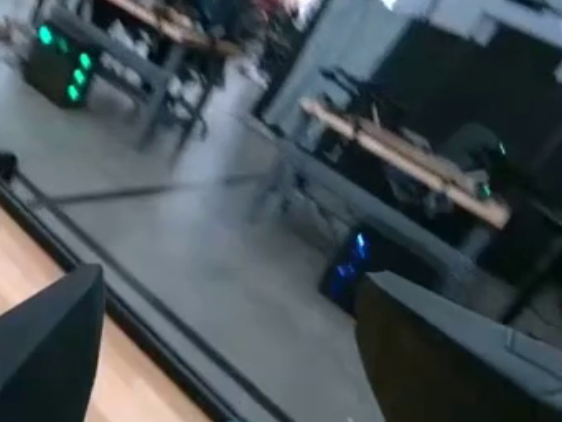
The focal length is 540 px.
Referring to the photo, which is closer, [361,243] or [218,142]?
[361,243]

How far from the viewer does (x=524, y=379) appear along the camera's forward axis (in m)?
0.069

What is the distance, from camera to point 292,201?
3.741 meters

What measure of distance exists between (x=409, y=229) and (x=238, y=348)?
1.223 metres

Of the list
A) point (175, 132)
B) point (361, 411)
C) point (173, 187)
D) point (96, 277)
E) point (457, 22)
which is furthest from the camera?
point (457, 22)

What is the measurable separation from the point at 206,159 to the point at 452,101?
2184 mm

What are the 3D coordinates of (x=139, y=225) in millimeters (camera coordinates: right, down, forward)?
(-718, 70, 2641)

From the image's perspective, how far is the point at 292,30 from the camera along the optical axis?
5.638 metres

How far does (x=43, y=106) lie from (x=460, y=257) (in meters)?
2.658

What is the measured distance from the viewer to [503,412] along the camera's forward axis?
7.0cm

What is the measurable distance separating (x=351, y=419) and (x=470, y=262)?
3.774ft

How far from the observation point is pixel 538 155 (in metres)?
4.585

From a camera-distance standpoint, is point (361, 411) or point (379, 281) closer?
point (379, 281)

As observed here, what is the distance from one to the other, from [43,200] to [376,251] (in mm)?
1688

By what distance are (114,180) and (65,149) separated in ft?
1.199

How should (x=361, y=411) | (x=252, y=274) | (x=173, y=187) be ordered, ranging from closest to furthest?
(x=361, y=411) → (x=252, y=274) → (x=173, y=187)

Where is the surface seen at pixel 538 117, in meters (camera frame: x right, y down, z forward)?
(1.972, -0.736, 4.580)

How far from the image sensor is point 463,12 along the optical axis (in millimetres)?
4764

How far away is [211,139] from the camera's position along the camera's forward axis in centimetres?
459.9

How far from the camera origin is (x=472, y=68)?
15.601 feet

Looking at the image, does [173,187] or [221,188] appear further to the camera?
[221,188]

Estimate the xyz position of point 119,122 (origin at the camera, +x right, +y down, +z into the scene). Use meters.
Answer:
(-1.195, -0.655, 3.821)

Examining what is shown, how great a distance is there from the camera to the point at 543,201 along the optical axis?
336.3cm
